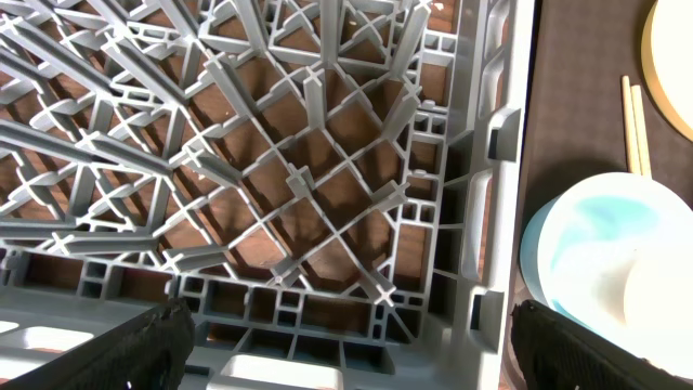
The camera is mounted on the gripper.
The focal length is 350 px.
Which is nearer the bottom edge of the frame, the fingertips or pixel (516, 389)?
pixel (516, 389)
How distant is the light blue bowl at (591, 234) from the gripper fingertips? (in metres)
0.258
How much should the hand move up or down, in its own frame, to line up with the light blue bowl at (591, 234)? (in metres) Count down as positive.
+0.074
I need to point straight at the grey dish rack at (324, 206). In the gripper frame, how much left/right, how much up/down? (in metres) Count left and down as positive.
[+0.018, +0.052]
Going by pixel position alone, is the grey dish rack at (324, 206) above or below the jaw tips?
above
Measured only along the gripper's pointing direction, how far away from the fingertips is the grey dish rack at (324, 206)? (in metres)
0.164
